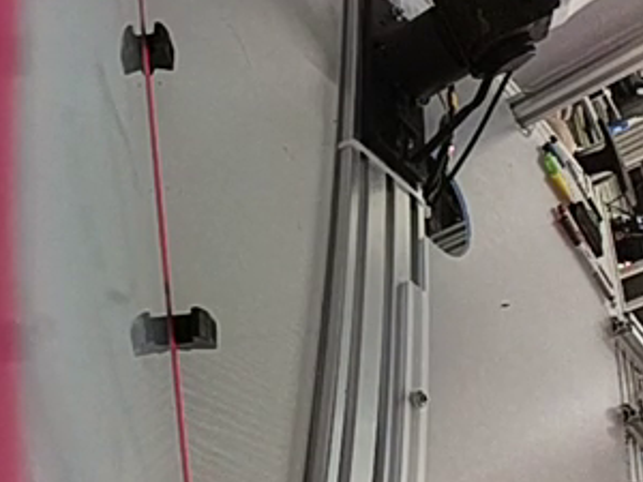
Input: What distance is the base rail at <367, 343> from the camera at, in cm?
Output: Around 43.6 cm.
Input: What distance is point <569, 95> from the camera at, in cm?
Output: Around 80.5 cm.
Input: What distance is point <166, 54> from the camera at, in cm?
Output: Around 38.4 cm.
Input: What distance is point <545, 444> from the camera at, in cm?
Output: Around 59.1 cm.
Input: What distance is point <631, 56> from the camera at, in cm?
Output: Around 74.9 cm.
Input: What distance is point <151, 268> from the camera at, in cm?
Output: Around 33.8 cm.
